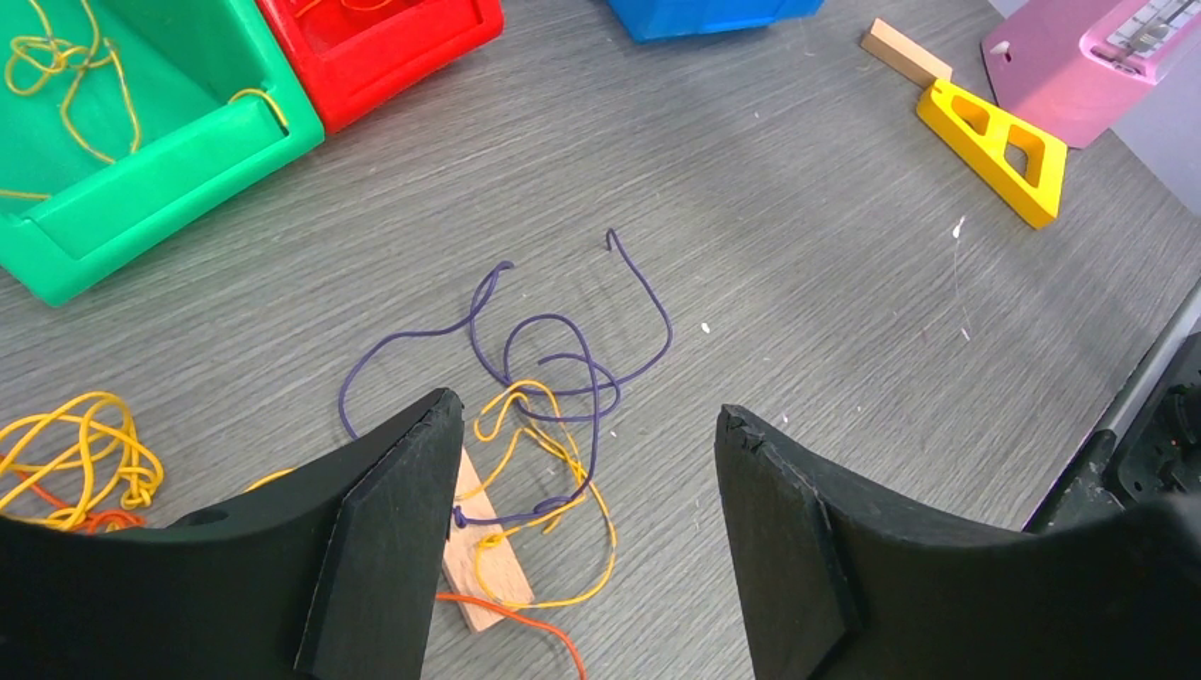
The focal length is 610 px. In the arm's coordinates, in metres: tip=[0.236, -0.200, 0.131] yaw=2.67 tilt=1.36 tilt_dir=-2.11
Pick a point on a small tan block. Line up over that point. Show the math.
Small tan block: pixel (502, 578)
Going straight down, the gripper lands at: (505, 515)
Error right in the image ≈ -0.002 m
Error up in the image ≈ -0.026 m
Image right, in the arm's axes = (cos(yaw), sin(yaw)) = (cos(2.67), sin(2.67)) = (-0.891, 0.454)
Image up, in the arm's axes = (-sin(yaw), cos(yaw)) = (-0.454, -0.891)
Move = error right × image right + error up × image up = -0.002 × (-0.891, 0.454) + (-0.026) × (-0.454, -0.891) = (0.014, 0.022) m
Target = tip + move = (0.236, -0.200) + (0.014, 0.022) = (0.250, -0.178) m
Distance to move = √(0.014² + 0.022²) = 0.026 m
Lined up before moving (within 0.02 m)? 0.026 ≥ 0.02, so no
